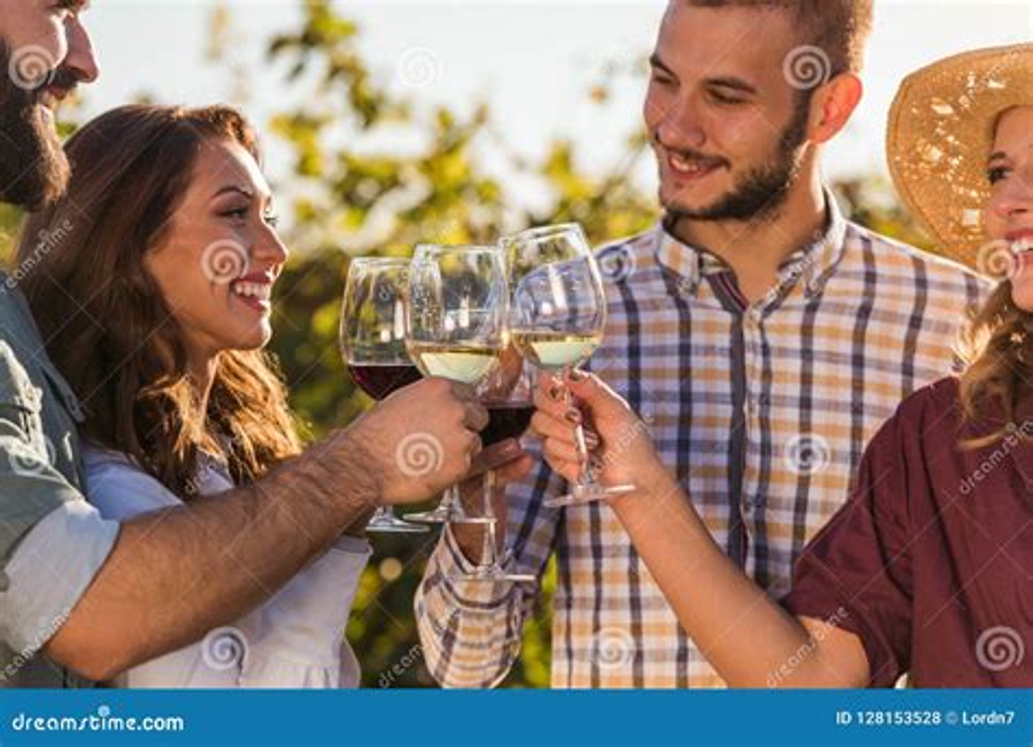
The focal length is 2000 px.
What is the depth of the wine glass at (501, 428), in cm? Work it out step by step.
Edge pixels: (508, 346), (506, 581)
Actual span ~ 37.5 cm
Apparent span = sqrt((508 - 506)**2 + (581 - 346)**2) = 235 px
Depth = focal length * actual span / apparent span = 2000 * 37.5 / 235 = 319.1 cm
